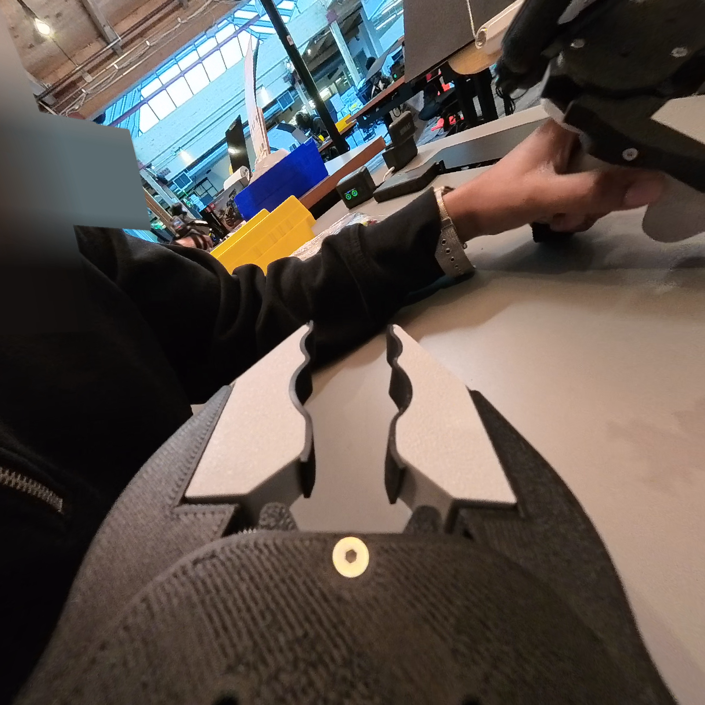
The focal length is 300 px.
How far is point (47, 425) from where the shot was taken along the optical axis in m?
0.19

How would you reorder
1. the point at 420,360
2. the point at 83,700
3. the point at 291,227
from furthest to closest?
the point at 291,227 → the point at 420,360 → the point at 83,700

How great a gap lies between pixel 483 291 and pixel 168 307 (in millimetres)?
284

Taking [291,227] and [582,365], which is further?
[291,227]

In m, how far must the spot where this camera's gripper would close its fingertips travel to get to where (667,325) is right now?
0.16

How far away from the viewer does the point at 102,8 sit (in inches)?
149.07

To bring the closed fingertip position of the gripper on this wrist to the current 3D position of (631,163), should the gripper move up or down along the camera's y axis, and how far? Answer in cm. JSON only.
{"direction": "up", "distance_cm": 7.6}

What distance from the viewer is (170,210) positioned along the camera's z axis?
14.602 feet

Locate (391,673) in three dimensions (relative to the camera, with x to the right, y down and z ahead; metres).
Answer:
(0.005, 0.042, 0.039)

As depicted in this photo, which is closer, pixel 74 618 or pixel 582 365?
pixel 74 618

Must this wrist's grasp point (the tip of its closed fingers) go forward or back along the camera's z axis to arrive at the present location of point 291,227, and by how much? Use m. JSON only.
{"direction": "forward", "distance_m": 0.498}

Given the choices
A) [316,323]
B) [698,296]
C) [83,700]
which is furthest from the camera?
[316,323]

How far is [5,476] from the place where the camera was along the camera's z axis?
156 mm

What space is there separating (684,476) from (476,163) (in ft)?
1.64

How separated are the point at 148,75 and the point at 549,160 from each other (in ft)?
22.43

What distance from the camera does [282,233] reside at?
0.64 m

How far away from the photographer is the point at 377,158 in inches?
36.48

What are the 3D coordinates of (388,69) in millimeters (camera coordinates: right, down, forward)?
(313, -2475, 2584)

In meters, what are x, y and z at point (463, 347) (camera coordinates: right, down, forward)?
(0.082, -0.003, 0.219)

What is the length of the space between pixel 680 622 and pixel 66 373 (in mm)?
325

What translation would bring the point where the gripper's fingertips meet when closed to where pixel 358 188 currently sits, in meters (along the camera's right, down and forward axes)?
(0.014, -0.356, 0.513)

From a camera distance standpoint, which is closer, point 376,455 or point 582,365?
point 582,365

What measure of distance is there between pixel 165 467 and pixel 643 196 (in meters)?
0.25

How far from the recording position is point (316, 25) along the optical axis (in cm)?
483.6

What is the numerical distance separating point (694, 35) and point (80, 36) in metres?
6.74

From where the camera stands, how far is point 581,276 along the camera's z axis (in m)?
0.20

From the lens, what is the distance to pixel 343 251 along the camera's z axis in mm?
261
